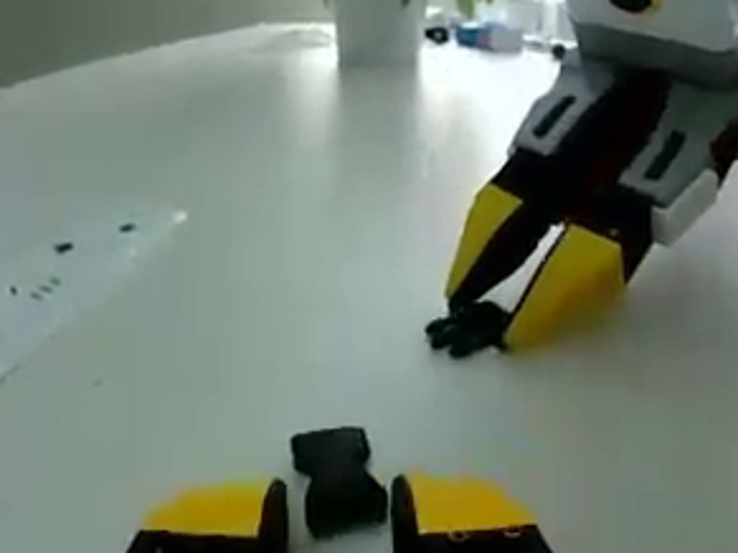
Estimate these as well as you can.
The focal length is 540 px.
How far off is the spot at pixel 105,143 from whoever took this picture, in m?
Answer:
0.389 meters.
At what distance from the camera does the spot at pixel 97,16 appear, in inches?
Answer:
84.9 inches.
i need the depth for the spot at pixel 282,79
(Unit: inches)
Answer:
24.8 inches.
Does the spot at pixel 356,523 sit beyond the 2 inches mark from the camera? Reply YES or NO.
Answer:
YES.
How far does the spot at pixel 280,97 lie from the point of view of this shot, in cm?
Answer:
53.8 centimeters.
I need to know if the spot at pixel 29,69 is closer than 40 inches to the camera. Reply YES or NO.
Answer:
NO.
